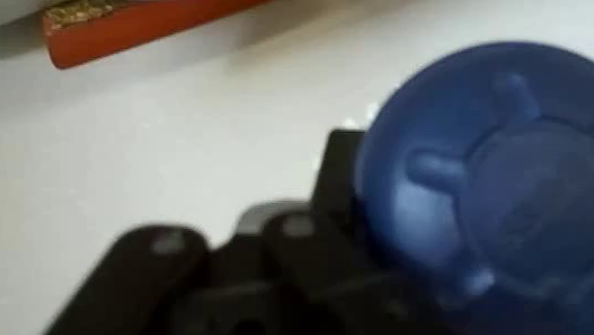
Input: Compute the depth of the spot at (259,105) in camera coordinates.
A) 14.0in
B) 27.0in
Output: B
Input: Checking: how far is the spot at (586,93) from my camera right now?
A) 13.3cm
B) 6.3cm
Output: A
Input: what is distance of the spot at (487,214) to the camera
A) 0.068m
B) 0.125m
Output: B
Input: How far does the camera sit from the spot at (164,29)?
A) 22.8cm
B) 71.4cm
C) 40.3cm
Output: B
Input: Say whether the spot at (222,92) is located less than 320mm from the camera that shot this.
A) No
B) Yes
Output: A
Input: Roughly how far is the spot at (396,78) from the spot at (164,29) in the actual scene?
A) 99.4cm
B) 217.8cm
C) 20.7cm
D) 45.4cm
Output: C
